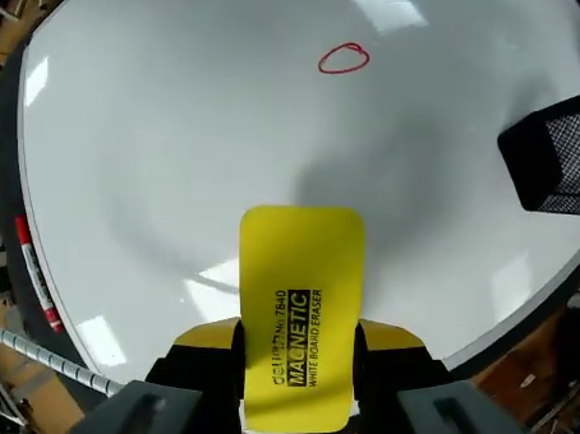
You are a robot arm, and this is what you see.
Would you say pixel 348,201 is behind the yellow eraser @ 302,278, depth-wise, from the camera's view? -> Yes
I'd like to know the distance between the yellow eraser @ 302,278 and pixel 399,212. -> 108 mm
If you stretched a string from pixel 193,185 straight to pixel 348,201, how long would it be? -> 107 mm
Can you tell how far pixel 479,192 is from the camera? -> 168 mm
